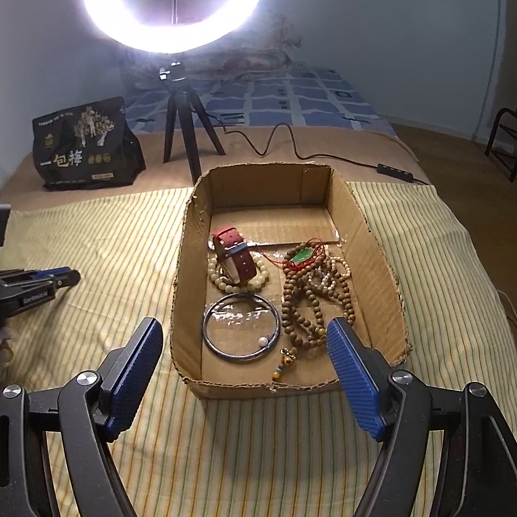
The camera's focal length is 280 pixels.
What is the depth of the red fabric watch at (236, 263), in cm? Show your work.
Real size ~ 5.5 cm
Edges: (223, 228), (244, 284)
Size in the image = sqrt((244 - 223)**2 + (284 - 228)**2) = 60 px
Distance = focal length * real size / size in the image = 280 * 5.5 / 60 = 25.7 cm
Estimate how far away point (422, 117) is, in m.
1.423
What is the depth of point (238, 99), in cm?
82.6
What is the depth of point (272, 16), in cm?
82.3
